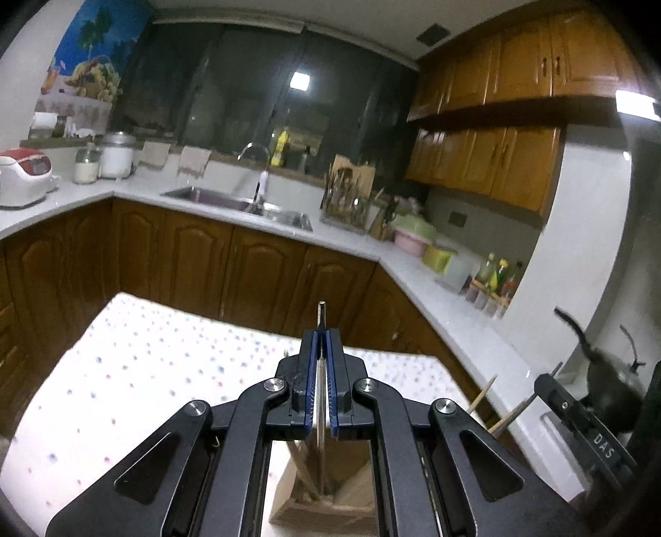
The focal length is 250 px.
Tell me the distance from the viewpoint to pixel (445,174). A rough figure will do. 124 centimeters.
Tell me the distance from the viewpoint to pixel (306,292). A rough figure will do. 128 centimeters.
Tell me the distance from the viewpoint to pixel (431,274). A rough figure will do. 122 centimeters.
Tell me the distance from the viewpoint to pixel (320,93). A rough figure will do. 153 centimeters.
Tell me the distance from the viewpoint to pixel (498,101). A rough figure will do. 69 centimeters.
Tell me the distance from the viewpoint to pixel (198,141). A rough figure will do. 153 centimeters.
